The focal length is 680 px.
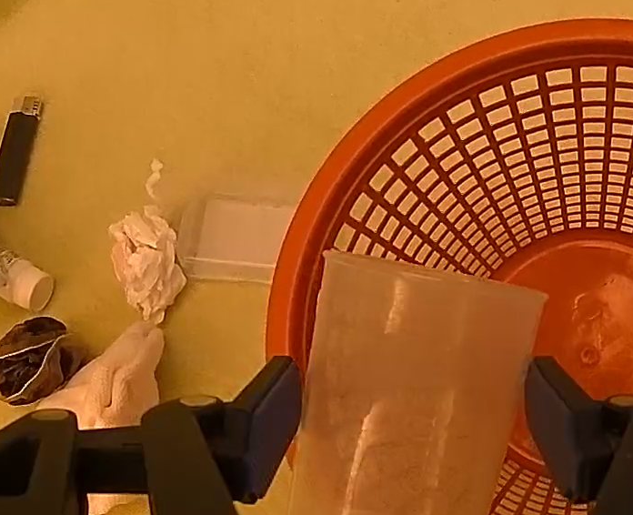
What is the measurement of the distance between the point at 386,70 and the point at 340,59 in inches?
1.28

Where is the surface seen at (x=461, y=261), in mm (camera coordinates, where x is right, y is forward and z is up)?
(62, 284, -2)

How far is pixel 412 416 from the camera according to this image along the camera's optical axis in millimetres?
139

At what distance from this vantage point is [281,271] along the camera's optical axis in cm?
23.0

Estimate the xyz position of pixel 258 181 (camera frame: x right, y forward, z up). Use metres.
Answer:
(-0.036, 0.418, 0.047)

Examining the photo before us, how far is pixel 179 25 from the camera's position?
18.33 inches

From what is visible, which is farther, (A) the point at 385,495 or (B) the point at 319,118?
(B) the point at 319,118

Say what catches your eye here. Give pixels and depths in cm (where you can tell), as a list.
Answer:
- clear plastic cup (408, 402)
- round orange plastic mesh basket (614, 136)
- crumpled white tissue (146, 255): 36.4 cm

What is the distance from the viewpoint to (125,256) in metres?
0.37

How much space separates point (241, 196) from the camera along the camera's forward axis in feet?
1.36

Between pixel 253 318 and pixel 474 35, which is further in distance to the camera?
pixel 474 35

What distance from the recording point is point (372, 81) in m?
0.45

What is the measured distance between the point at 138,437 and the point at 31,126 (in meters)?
0.39

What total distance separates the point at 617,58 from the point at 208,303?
0.27 metres

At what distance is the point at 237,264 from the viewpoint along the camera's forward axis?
1.294ft

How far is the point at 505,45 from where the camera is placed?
212 millimetres

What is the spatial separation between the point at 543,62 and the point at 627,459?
166mm

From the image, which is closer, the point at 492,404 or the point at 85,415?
the point at 492,404
